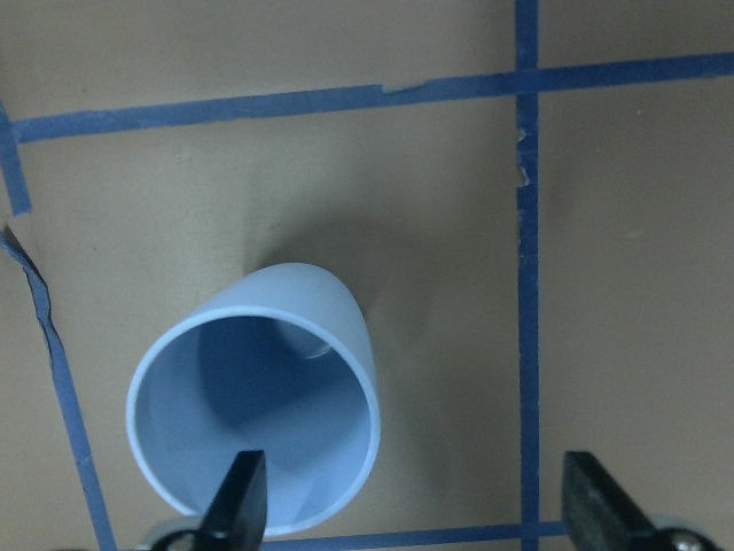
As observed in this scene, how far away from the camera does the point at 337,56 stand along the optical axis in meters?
0.233

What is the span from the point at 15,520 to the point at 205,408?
18.5 centimetres

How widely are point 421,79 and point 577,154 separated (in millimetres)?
79

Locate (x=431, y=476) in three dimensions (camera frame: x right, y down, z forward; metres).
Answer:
(0.034, 0.109, 0.290)

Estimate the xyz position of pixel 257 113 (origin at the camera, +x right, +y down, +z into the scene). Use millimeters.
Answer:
(-51, -74, 240)

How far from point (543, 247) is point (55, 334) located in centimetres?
24.7

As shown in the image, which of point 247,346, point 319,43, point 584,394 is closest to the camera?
point 319,43

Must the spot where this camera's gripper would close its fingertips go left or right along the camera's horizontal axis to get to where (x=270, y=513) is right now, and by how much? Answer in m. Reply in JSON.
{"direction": "left", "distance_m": 0.035}

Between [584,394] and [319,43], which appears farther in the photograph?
[584,394]

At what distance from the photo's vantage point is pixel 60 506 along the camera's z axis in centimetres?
29.8

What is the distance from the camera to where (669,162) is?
0.244 meters

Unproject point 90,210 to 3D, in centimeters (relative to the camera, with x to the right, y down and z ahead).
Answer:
(-13.3, -3.2, 25.2)

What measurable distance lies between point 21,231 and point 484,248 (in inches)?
8.78

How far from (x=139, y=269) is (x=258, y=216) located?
65 millimetres

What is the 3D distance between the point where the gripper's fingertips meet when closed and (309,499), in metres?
0.045

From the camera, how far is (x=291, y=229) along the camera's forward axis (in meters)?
0.254

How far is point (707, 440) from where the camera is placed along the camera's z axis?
0.928 feet

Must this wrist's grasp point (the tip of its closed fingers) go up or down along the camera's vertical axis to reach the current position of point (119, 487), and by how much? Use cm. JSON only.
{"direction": "down", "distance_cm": 5.9}

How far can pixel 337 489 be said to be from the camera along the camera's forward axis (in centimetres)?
17.8

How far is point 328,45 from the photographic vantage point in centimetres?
23.2

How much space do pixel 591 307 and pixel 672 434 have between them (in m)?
0.088

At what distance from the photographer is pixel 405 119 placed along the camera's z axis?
0.240 metres

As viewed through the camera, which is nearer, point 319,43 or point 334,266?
point 319,43

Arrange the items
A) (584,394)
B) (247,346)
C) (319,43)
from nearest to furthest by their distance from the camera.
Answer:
(319,43)
(247,346)
(584,394)

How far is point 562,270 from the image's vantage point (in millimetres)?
258

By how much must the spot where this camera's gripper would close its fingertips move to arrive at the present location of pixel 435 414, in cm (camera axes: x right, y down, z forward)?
(2.2, 1.5, 12.0)
